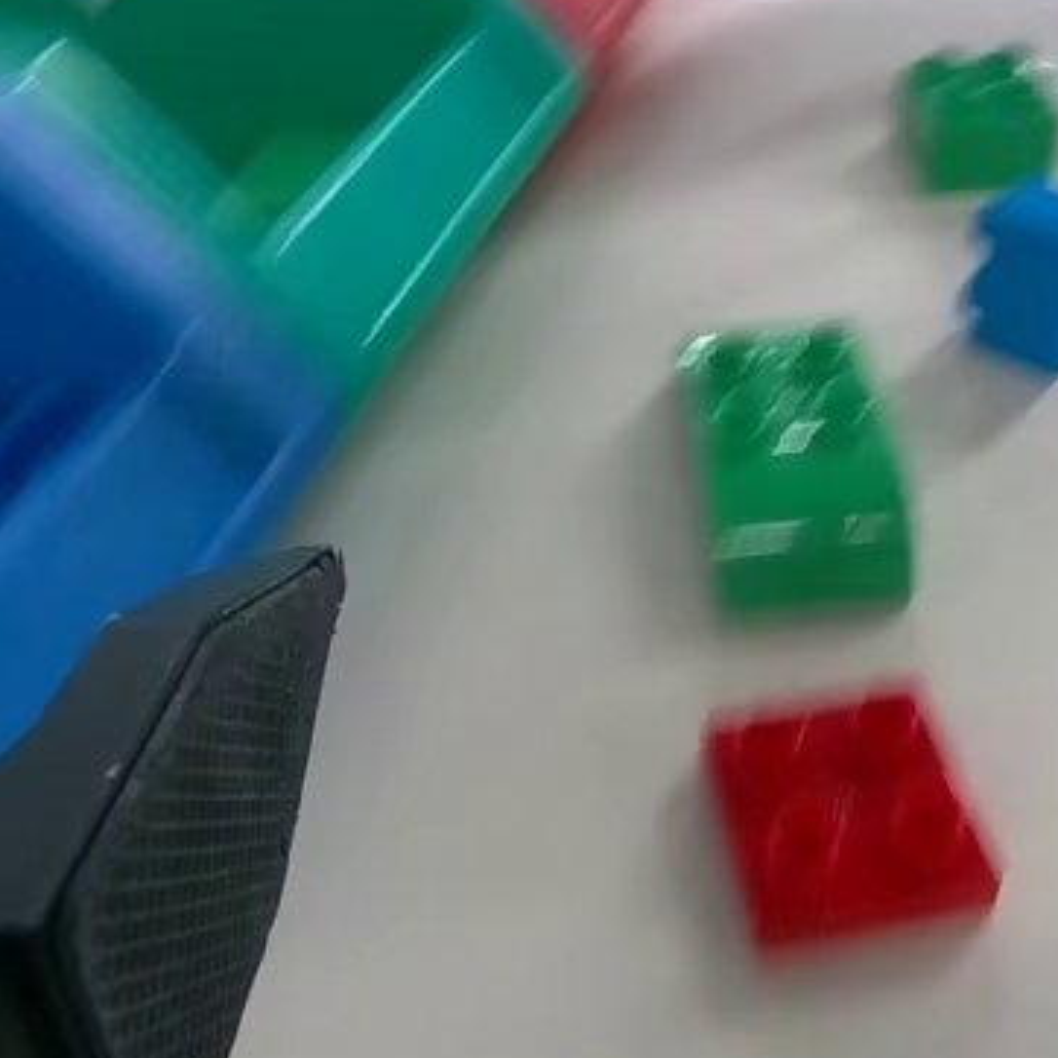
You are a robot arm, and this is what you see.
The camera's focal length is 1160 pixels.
**For the shortest reach from an image edge to the red block near [849, 816], should the arm enter from the left or right edge?**
right

**If I poke the red block near [849, 816] on its right side, will it slide toward the centre of the photo?**
yes

**Suppose a toy car drives from the bigger green block near [796, 457] straight to the photo's right side. Does it have to cross the middle of the photo?**
no

